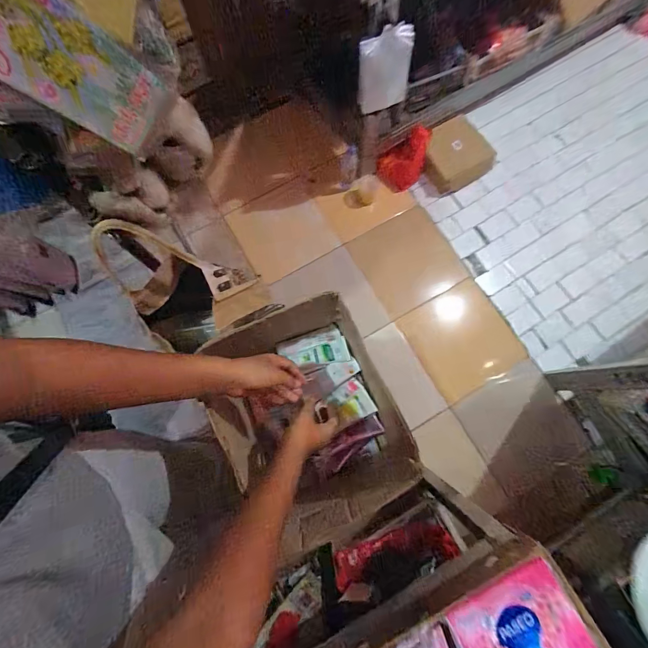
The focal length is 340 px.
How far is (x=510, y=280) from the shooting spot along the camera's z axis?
1.45 metres

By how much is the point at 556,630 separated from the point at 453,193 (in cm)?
149.4

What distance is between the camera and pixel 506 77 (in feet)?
5.38

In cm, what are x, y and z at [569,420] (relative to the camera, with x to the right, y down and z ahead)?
(87.9, 34.5, 123.1)

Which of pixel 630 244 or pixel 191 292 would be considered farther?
pixel 630 244

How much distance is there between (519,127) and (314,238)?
42.32 inches

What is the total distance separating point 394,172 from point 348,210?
255 millimetres

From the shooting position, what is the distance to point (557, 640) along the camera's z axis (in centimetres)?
44.5

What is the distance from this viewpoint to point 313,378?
0.80m

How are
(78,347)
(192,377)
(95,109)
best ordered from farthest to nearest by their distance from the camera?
(192,377), (78,347), (95,109)

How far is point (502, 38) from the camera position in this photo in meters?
1.47

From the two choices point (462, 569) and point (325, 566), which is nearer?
point (462, 569)

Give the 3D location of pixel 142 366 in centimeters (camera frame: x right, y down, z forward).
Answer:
(-23.5, 5.4, 44.2)

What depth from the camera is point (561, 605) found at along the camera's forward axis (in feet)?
1.50

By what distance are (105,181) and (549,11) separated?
1.98 meters

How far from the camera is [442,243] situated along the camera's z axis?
4.935ft

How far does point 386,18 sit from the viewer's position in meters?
0.99

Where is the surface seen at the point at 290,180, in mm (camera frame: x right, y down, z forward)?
(-146, -627, 1475)

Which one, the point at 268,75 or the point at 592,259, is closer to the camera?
the point at 268,75

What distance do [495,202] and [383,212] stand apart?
49.5cm

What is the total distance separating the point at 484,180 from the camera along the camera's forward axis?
156.2 centimetres

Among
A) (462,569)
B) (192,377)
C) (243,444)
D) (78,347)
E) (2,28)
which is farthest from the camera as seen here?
(243,444)

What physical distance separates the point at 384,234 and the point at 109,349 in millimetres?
1302
